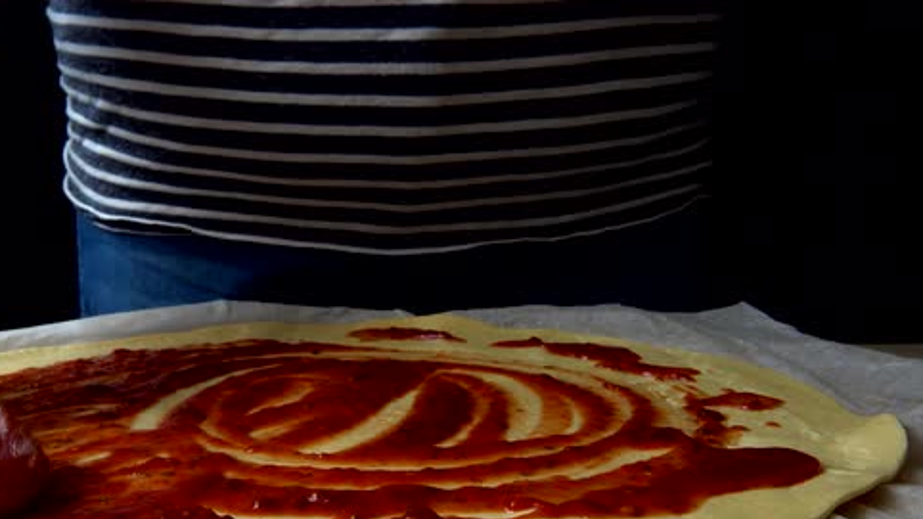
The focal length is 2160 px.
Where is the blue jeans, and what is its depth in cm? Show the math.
Location: (399, 282)
Endpoints: (83, 276), (709, 270)
Apparent size = sqrt((709 - 83)**2 + (276 - 270)**2) = 626 px
Physical size ~ 36.0 cm
Distance = focal length * physical size / apparent size = 2160 * 36.0 / 626 = 124.2 cm
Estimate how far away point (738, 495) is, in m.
0.918
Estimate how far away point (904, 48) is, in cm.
143.1
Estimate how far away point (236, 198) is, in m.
1.206
